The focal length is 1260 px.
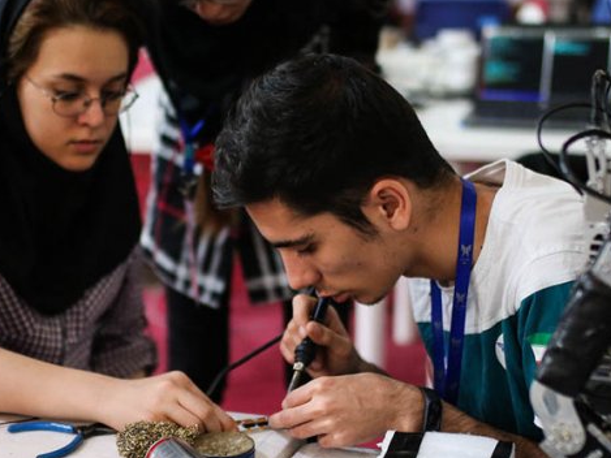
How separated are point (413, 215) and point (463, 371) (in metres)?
0.23

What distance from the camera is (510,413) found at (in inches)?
62.6

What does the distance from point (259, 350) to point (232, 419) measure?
172mm

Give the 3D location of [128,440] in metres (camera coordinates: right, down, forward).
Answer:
(-0.21, 0.25, 1.48)

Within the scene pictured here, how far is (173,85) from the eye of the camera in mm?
2509

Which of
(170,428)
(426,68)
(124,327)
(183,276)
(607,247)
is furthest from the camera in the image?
(426,68)

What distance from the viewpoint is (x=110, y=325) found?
2.20m

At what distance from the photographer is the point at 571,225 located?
1.42 meters

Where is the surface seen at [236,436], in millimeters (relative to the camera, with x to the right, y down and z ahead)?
(-85, 256, 1546)

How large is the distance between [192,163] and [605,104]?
1358mm

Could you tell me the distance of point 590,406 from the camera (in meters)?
1.20

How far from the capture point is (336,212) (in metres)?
1.44

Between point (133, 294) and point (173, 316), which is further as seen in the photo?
point (173, 316)

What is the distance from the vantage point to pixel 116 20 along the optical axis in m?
1.92

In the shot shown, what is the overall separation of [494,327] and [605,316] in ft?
1.38

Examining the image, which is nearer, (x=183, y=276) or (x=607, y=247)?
(x=607, y=247)

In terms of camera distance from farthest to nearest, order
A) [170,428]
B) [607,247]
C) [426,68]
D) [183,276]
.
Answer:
[426,68], [183,276], [170,428], [607,247]

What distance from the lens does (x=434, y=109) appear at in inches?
130

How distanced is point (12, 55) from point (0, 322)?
418 millimetres

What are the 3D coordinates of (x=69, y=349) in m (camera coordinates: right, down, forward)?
(-0.39, 0.20, 2.05)

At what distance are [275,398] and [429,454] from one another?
6.83 feet

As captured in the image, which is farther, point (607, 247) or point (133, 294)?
point (133, 294)

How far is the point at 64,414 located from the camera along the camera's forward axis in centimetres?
163
